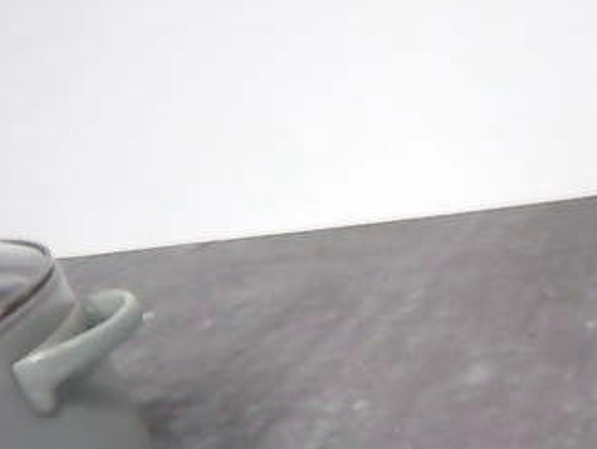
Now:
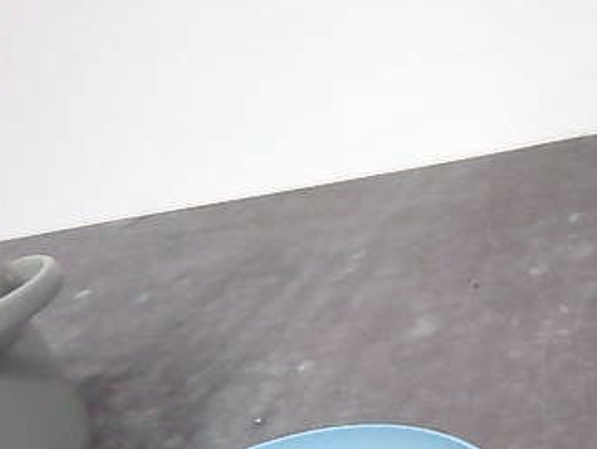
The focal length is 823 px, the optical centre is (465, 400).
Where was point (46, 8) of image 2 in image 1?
[132, 40]
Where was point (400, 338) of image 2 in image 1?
[454, 383]
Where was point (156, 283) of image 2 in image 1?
[218, 310]
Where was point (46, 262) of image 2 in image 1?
[127, 300]
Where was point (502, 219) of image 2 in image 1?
[560, 268]
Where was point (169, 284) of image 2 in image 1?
[231, 313]
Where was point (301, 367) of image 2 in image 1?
[356, 406]
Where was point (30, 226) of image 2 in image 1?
[99, 245]
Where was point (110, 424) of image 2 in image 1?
out of view
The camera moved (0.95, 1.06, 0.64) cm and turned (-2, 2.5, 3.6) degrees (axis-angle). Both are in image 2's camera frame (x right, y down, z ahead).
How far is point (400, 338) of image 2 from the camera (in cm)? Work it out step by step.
Same point in image 1: (454, 383)
Lens distortion: small
Without the rotation = (454, 383) rotated by (2, -2.5, -3.6) degrees = (416, 356)
Shift in y = 356 - 338 = 18 px
Pixels from centre = 356 - 400 = -44 px
Depth = (focal length * move down - pixels from centre * move ahead) / shift = (823 * 1.06 - (-44) * 0.64) / 18 = (872.38 - (-28.16)) / 18 = 900.54 / 18 = 50.0 cm
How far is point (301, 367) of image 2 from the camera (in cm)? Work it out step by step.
Same point in image 1: (356, 406)
Lens distortion: small
Without the rotation = (356, 406) rotated by (2, -2.5, -3.6) degrees = (319, 385)
Shift in x = 319 - 301 = 18 px
Pixels from centre = 319 - 465 = -146 px
Depth = (focal length * move right - pixels from centre * move ahead) / shift = (823 * 0.95 - (-146) * 0.64) / 18 = (781.85 - (-93.44)) / 18 = 875.29 / 18 = 48.6 cm
